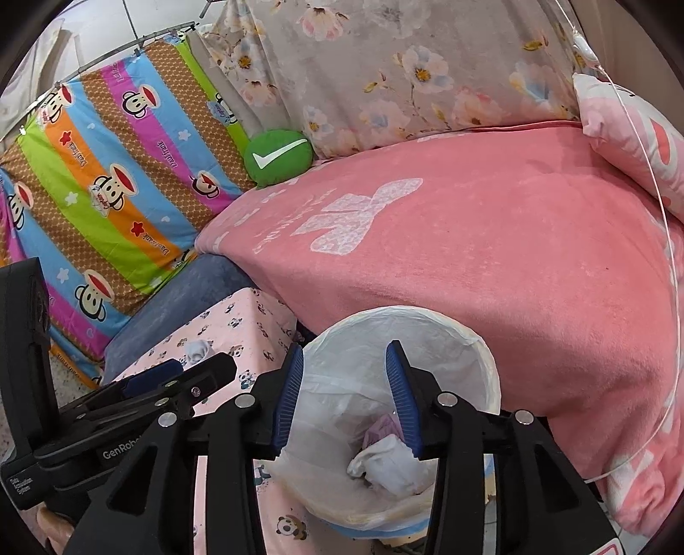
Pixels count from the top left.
Input: Point (489, 187) and point (128, 320): which one is nearer to the camera?
Output: point (489, 187)
Input: Camera distance of point (257, 448), in centimetres?
Output: 6.6
Input: How far does the camera sit from point (534, 366), in centimetres?
Output: 20.7
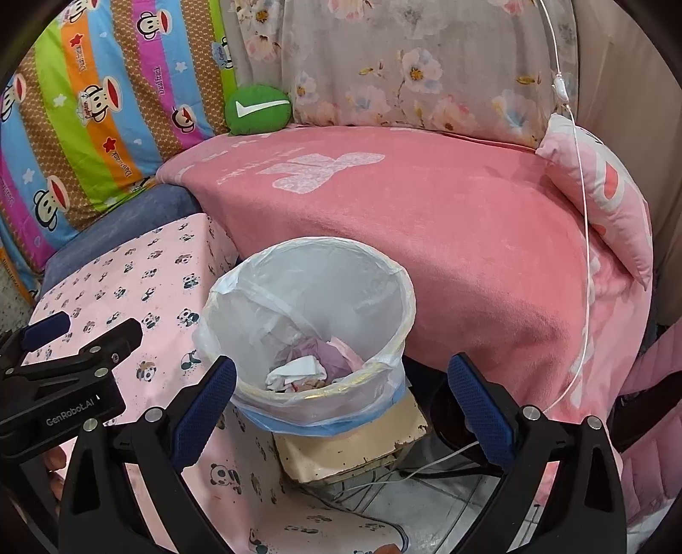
Input: Point (245, 497) and point (350, 212): which one is nearer to the camera?
Output: point (245, 497)
Input: Camera distance of point (288, 93), in centimetres?
Output: 103.6
Input: How far does the camera sit from point (508, 326), in centimetres?
Output: 25.2
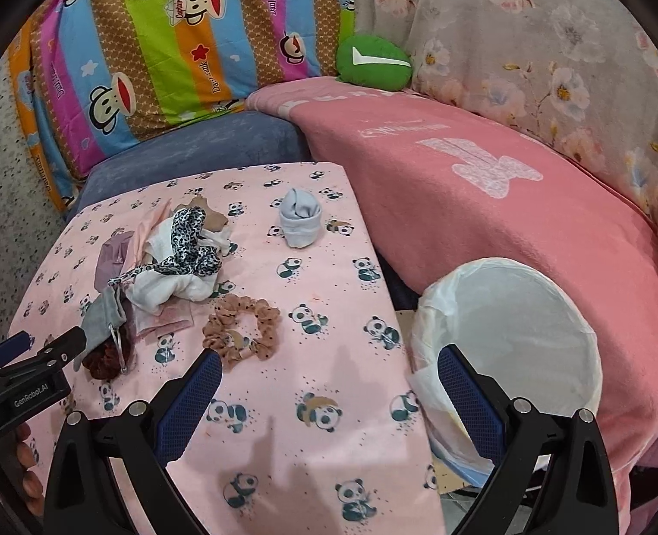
Input: Point (503, 343) and point (293, 378): which one is nearer to the camera?
Output: point (293, 378)
Input: Camera distance of point (204, 375), in centimetres?
Output: 9.0
Input: How far does the camera sit from point (152, 223), in centimetres?
Output: 24.4
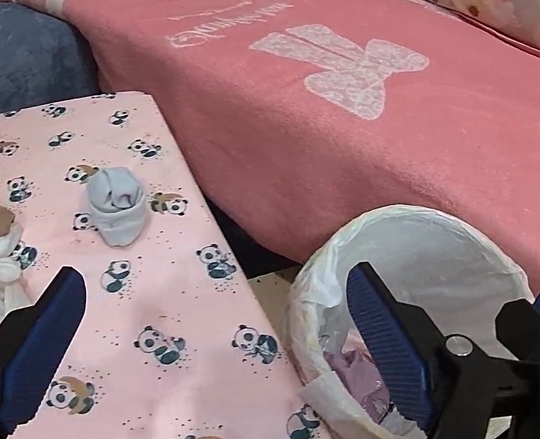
Input: Point (374, 413) and point (246, 40): which one is nearer to the camera?
Output: point (374, 413)
Input: Camera distance of point (64, 68), in centimetres?
Output: 64.1
Input: How far does the camera sit from point (314, 180), in centimetres?
Output: 45.3
